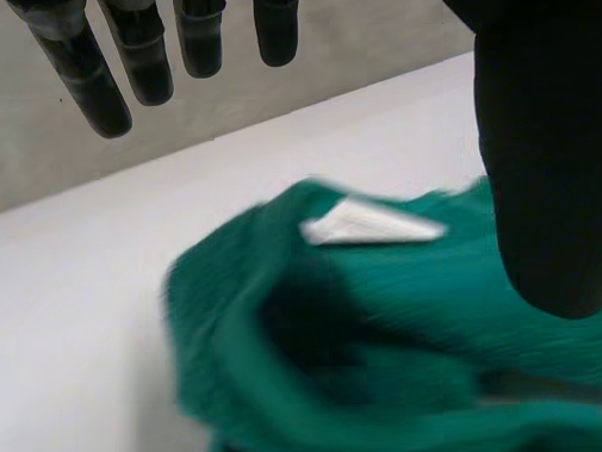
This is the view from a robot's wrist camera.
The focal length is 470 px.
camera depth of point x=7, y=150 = 24 in
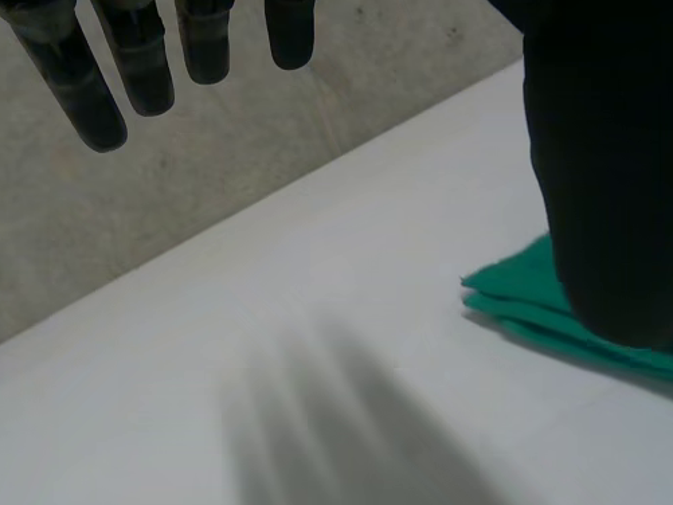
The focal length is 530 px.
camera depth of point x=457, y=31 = 28 in
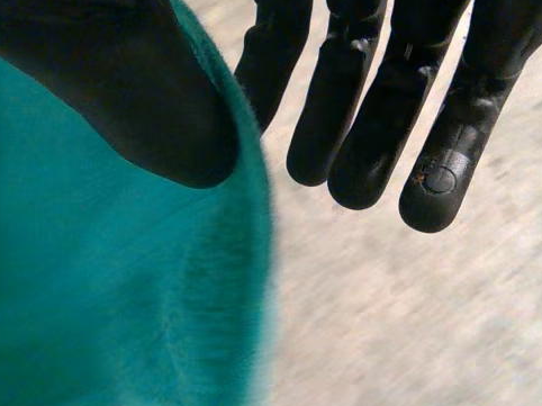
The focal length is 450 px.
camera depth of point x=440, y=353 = 24 in
